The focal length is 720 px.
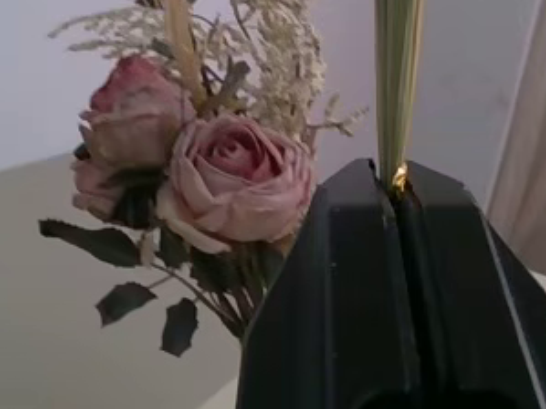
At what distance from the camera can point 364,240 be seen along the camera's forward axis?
7.4 cm

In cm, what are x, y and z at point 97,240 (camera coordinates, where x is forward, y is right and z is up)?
(29.3, -6.9, -1.4)

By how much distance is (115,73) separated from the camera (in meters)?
0.234

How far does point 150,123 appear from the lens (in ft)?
0.755

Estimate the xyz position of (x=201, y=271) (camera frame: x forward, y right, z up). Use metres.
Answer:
(0.281, -0.027, -0.025)

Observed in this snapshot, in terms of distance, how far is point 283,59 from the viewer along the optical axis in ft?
0.792

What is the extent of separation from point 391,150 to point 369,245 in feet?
0.058

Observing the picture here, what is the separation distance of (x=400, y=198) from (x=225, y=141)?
0.155m

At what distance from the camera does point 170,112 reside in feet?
0.768

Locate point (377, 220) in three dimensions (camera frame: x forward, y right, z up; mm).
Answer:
(77, 11, -2)

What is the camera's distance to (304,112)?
24.7 cm

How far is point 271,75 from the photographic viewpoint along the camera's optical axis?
0.800ft

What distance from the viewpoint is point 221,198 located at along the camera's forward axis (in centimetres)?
22.4

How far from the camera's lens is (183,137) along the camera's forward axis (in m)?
0.233
